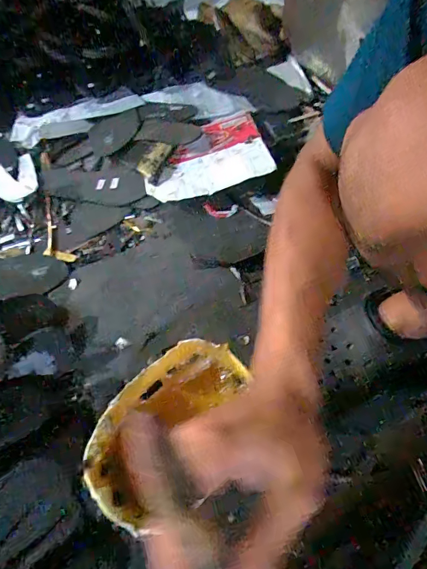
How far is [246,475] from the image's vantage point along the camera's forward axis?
0.708 feet

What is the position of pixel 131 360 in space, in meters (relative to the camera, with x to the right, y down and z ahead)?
(-0.116, 0.107, 0.579)

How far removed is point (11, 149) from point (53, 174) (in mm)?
96

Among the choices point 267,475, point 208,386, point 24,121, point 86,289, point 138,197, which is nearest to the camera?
point 267,475

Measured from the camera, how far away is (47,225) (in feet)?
2.367

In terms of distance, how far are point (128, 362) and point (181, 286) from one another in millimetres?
138

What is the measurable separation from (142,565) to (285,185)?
416mm

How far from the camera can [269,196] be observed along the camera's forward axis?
682 mm

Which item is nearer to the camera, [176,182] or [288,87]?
[176,182]

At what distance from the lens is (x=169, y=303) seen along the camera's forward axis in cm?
61.4

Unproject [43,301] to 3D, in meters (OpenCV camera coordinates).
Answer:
(-0.253, 0.024, 0.608)

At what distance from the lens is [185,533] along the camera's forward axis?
0.190 meters

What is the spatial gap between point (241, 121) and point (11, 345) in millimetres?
579

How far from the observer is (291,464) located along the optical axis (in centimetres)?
22.5

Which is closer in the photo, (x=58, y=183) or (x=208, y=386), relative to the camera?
(x=208, y=386)

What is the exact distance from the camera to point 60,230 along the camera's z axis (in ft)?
2.373

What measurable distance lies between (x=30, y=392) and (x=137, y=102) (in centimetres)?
64.5

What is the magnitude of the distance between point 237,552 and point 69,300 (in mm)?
493

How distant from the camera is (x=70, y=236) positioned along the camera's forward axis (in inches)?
28.32

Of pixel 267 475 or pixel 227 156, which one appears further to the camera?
pixel 227 156

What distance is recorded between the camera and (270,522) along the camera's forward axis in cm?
20.7

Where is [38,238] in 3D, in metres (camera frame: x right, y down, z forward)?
(-0.306, -0.080, 0.709)

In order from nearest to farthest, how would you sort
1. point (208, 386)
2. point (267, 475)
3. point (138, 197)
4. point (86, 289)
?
point (267, 475) < point (208, 386) < point (86, 289) < point (138, 197)
